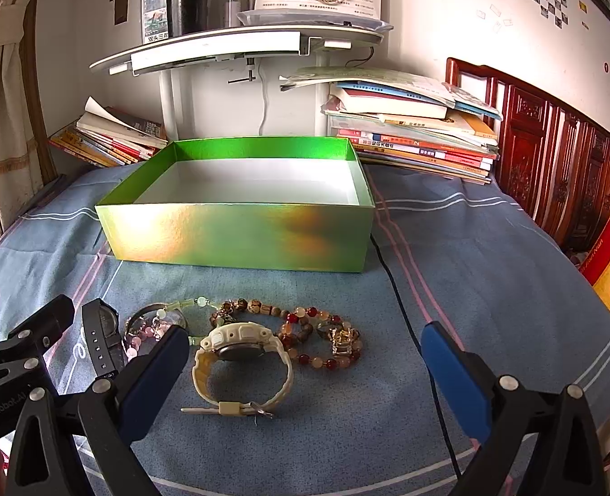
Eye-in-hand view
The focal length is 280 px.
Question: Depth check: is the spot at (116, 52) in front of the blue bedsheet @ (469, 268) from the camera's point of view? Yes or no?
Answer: no

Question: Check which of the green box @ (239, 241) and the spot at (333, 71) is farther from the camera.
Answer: the spot at (333, 71)

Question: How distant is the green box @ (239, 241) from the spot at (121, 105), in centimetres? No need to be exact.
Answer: 64 cm

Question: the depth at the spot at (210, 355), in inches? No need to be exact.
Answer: 7 in

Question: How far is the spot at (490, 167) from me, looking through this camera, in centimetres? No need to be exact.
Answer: 43 cm

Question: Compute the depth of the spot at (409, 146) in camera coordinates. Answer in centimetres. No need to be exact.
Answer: 43 cm

